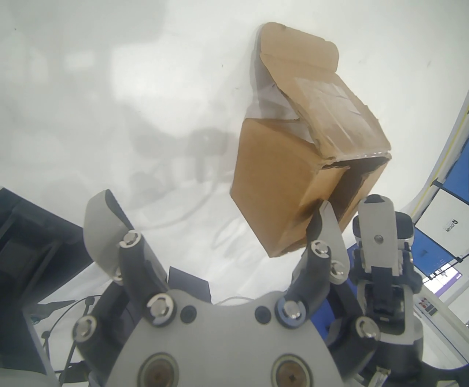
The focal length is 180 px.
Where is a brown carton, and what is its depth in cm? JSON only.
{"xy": [332, 155], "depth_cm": 8.6}
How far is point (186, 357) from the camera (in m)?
0.048
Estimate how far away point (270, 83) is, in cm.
13.3
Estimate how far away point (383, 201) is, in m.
0.112
